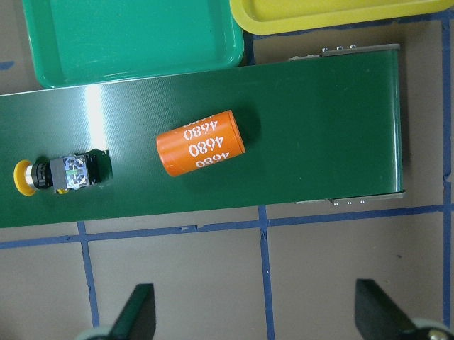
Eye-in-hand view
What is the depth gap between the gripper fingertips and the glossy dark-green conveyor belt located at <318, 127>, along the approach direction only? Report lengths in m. about 0.197 meters
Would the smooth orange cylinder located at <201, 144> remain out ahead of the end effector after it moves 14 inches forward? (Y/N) N
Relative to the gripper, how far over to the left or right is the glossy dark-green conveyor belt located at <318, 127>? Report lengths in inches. 3.2 inches right
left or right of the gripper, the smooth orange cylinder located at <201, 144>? left
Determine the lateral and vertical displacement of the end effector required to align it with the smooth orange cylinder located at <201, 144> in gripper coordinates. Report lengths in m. 0.039 meters left and 0.064 meters up
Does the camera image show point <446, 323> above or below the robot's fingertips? below
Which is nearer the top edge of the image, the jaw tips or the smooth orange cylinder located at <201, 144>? the smooth orange cylinder located at <201, 144>
